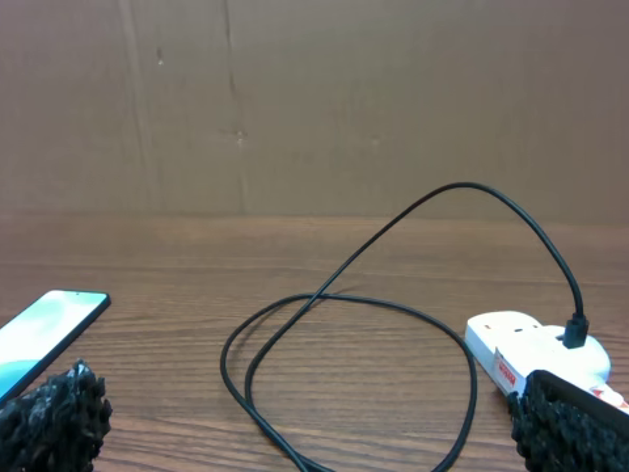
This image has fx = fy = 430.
### Can you tell how far the point at (412, 188) is from the camera, in centimeters?
60.4 centimetres

### So how far is the point at (435, 127) from the point at (169, 450), in centimeters?
47.9 centimetres

### Camera-wise, the point at (435, 127) or the point at (493, 403), which is closer?
the point at (493, 403)

### Tell me how far it is between the point at (337, 202) and the point at (493, 403). (in centimeters)
37.1 centimetres

### Q: distance between the point at (587, 396) and the point at (412, 188), in centimeters?
54.3 centimetres

